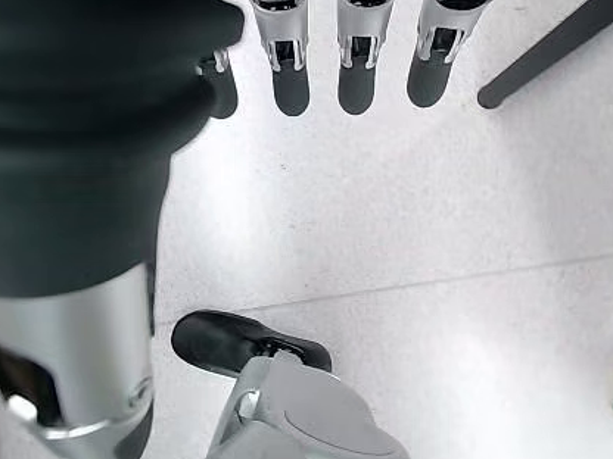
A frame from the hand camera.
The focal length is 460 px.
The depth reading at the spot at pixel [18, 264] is 2 inches.
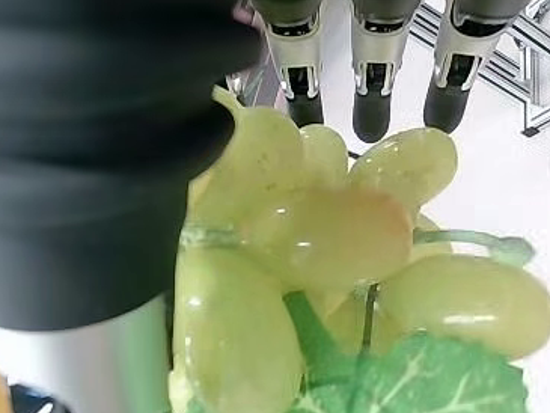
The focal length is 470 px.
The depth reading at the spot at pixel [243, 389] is 4 inches.
